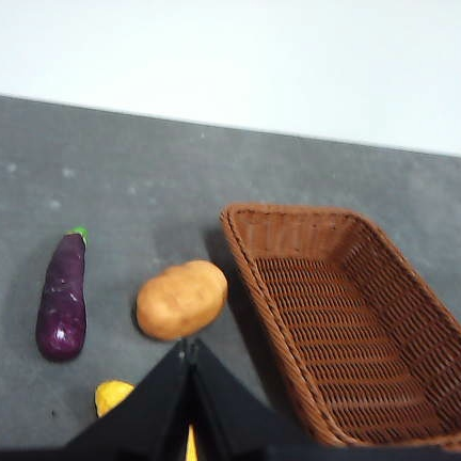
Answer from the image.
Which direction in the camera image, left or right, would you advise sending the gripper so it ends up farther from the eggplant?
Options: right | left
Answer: right
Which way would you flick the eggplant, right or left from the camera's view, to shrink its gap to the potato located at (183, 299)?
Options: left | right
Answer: right
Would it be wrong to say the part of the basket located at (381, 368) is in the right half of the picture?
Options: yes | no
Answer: no
